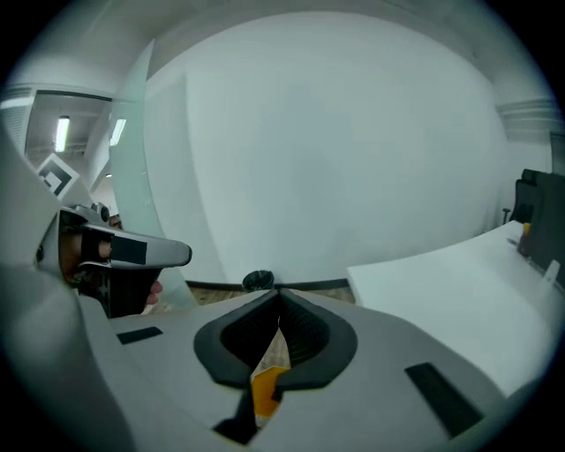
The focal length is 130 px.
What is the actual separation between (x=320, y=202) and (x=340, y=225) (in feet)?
0.749

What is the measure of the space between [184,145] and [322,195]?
3.818 feet

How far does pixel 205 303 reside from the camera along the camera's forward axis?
1095 millimetres

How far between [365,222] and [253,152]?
939mm

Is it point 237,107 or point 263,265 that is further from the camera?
point 263,265

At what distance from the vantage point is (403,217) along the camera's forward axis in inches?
33.14

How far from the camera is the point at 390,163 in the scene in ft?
2.427

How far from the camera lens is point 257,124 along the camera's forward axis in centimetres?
76.7

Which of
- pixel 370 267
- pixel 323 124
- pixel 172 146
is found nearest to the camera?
pixel 370 267

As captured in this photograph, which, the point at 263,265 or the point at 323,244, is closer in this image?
the point at 323,244

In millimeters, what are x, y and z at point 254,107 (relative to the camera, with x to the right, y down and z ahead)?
(-176, -782, 727)

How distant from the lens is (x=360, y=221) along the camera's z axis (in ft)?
2.945

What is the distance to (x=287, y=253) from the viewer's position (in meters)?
1.047

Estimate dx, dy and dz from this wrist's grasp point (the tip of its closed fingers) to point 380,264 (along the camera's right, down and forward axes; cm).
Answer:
(24.2, 4.6, 15.9)

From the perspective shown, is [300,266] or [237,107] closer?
[237,107]

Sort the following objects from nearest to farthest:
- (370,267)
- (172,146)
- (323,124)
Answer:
(370,267), (323,124), (172,146)

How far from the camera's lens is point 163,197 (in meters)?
1.025

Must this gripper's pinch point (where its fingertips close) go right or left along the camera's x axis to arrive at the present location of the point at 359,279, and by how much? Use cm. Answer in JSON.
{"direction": "right", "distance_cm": 17.2}

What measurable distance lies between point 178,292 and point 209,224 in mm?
618

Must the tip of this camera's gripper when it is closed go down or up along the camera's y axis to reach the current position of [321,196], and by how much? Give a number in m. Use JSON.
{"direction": "up", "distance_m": 0.233}

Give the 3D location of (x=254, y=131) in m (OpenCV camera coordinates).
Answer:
(-0.175, -0.616, 0.785)

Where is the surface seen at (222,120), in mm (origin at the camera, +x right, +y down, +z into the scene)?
(-414, -734, 774)

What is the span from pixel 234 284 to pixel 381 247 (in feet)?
4.543

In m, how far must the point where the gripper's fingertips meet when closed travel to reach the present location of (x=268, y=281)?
1.013

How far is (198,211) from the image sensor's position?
1.026m

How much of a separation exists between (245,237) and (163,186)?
0.934 meters

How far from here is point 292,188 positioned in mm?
885
